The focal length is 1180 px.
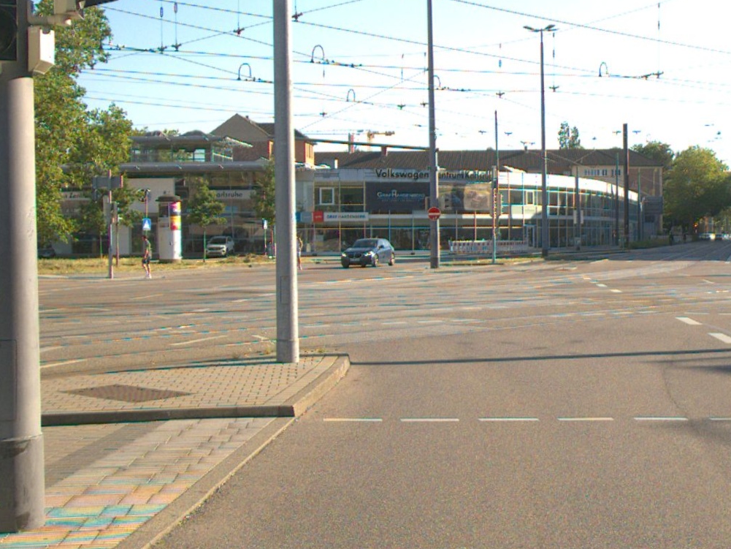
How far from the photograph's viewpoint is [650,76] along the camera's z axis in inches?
1214

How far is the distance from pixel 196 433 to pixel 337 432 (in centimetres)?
111

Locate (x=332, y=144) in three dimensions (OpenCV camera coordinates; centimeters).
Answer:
(-154, -588, 5629)

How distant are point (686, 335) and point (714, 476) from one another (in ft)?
36.4

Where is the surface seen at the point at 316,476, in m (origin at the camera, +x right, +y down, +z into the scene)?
(-0.31, 1.26, 7.88)

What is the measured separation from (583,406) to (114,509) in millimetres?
5428

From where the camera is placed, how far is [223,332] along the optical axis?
1959 centimetres

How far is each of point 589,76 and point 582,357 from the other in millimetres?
15452

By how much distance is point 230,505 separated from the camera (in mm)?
7061

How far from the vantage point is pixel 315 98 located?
34.1 metres

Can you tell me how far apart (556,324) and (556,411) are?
9.75 metres

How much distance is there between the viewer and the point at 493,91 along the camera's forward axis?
32238 millimetres

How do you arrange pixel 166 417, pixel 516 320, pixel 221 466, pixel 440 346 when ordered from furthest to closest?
1. pixel 516 320
2. pixel 440 346
3. pixel 166 417
4. pixel 221 466

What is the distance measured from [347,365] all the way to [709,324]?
8920 millimetres

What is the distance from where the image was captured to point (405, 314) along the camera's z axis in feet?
78.1

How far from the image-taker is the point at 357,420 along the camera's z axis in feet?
33.8

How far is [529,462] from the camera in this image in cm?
838

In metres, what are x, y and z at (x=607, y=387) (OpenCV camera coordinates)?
(2.60, 1.17, 12.54)

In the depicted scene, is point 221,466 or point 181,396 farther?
point 181,396

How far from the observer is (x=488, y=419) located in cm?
1036

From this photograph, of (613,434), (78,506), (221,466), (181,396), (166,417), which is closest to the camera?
(78,506)

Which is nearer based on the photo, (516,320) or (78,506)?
(78,506)

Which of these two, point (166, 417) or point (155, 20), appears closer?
point (166, 417)
